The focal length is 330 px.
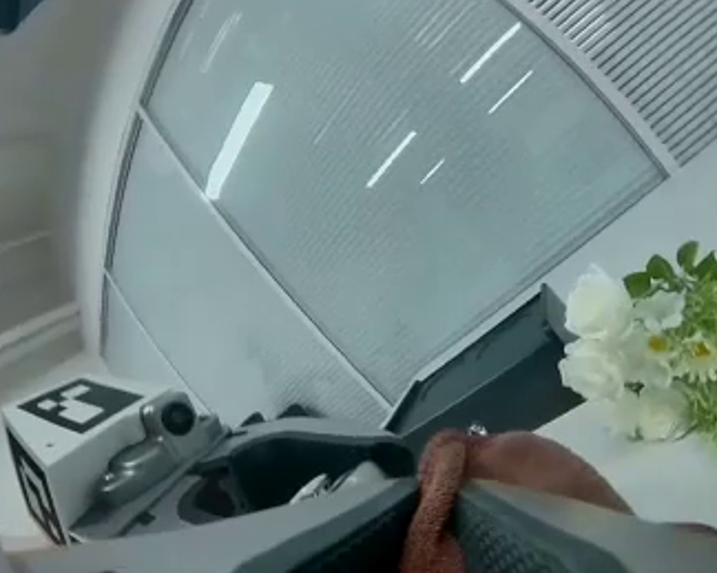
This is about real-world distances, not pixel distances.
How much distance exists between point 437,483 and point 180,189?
1.588 meters

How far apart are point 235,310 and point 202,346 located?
40.3cm

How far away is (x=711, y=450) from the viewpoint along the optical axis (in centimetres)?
10.4

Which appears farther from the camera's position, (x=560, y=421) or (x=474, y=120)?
(x=474, y=120)

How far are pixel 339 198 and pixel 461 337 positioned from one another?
1.822ft

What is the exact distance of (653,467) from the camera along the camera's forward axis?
0.427 feet

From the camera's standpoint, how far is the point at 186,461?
15.5cm

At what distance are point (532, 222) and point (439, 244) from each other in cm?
25.7

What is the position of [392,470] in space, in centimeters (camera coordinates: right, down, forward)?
(1.3, 8.4, 13.9)

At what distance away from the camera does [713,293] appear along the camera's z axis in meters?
0.118

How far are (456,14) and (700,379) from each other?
3.094ft

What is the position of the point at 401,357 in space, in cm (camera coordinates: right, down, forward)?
(13.7, 23.2, 107.4)

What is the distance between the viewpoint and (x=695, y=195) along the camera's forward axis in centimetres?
35.0

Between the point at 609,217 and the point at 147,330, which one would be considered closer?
the point at 609,217

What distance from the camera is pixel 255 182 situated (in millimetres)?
1164

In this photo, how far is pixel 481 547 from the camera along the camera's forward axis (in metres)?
0.075

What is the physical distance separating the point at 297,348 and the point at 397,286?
0.520 meters

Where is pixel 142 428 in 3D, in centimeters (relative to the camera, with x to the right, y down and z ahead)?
(-11.3, 6.9, 15.5)

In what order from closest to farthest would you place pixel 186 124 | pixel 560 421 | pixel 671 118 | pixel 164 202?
pixel 560 421 < pixel 671 118 < pixel 186 124 < pixel 164 202

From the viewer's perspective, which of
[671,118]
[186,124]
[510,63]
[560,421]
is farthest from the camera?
[186,124]

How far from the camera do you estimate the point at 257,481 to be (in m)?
0.162

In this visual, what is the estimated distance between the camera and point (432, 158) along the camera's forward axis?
841mm

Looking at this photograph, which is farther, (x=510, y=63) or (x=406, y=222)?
(x=406, y=222)
